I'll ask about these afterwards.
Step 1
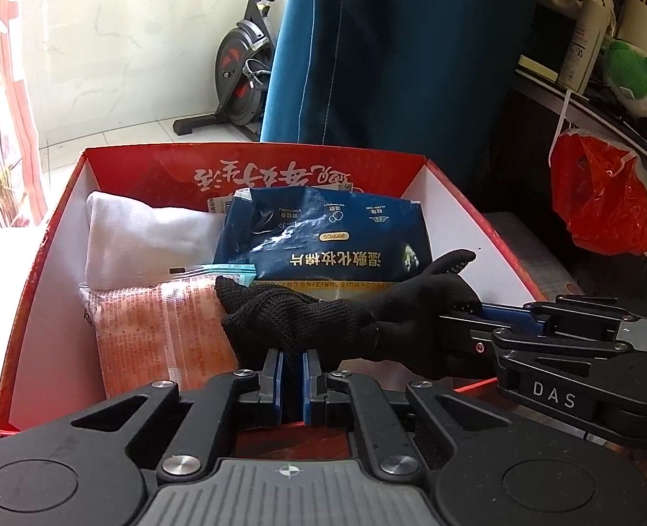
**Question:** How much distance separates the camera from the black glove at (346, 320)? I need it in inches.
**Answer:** 6.8 in

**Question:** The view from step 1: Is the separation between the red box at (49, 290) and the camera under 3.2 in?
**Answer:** no

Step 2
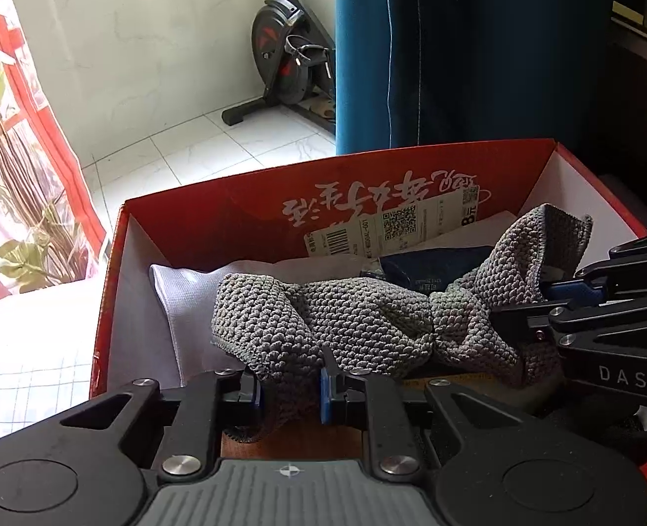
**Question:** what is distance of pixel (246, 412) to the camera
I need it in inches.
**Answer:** 3.8 in

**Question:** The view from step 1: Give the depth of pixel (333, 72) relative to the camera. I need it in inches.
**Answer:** 14.2 in

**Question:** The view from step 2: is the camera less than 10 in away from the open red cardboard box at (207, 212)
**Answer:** yes

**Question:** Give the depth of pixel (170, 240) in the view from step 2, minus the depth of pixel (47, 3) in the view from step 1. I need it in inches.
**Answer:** -29.9 in

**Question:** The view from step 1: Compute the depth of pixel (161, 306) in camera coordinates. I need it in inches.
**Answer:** 7.2 in

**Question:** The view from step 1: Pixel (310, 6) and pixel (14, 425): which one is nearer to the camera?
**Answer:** pixel (14, 425)

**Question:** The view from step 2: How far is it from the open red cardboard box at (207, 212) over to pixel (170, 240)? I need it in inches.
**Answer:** 1.2 in

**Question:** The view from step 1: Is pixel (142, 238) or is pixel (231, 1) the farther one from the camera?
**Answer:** pixel (231, 1)

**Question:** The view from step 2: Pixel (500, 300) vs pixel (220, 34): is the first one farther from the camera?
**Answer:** no

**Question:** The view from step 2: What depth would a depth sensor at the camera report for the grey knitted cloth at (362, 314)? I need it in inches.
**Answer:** 6.3 in

